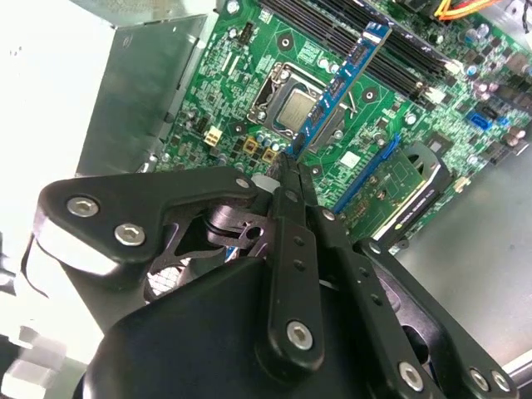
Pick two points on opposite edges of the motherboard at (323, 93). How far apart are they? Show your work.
Real size ≈ 25.0 cm
Opposite edges: (204, 51), (503, 158)
Apparent size = √((503 − 204)² + (158 − 51)²) = 318 px
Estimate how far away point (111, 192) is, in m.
0.08
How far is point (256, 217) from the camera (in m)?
0.12
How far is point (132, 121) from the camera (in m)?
0.19
